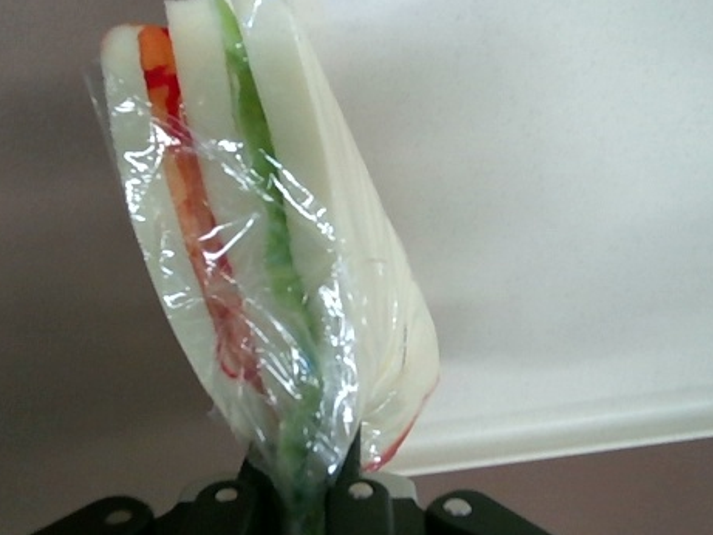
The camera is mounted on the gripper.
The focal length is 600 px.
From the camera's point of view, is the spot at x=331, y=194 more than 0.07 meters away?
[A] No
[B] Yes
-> [B]
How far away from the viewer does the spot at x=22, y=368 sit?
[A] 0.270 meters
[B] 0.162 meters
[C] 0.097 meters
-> [A]
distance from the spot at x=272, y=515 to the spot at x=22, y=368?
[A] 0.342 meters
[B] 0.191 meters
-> [B]
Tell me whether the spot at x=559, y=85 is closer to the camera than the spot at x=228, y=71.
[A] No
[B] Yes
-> [A]
